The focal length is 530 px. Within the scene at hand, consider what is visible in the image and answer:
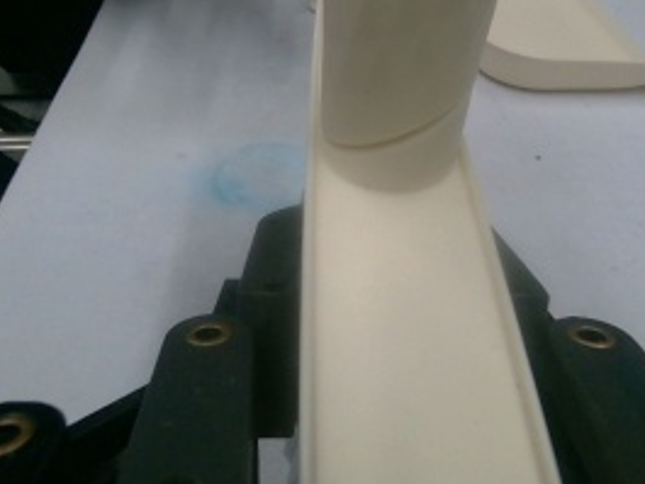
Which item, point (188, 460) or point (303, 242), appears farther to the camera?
point (303, 242)

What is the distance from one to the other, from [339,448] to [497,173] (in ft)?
0.588

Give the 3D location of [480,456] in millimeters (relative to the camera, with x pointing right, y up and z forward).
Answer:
(19, -26, 64)

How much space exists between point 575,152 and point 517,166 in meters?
0.031

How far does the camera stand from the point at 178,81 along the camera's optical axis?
26.3 cm

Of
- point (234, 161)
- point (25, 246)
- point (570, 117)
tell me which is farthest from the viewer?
point (570, 117)

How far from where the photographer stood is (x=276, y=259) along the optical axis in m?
0.092

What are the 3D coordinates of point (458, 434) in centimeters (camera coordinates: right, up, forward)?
(1.7, -2.4, 6.6)

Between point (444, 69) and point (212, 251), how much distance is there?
0.395 feet

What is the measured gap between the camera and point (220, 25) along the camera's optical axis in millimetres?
304

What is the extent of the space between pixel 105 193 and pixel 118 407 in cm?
15.2

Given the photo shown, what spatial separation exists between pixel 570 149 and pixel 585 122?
26 mm

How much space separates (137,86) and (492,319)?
0.234 metres

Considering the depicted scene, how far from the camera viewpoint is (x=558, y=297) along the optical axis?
178 mm

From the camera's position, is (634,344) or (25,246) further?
(25,246)

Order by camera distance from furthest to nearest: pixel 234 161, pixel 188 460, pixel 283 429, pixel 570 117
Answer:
pixel 570 117, pixel 234 161, pixel 283 429, pixel 188 460

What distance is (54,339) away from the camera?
0.162 metres

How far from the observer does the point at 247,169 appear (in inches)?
8.62

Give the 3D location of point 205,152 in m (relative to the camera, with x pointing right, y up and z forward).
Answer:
(-0.050, 0.038, 0.226)

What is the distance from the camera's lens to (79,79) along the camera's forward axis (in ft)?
0.866

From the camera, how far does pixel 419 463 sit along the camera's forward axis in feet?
0.210

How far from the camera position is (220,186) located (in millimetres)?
211

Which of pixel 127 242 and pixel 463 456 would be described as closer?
pixel 463 456
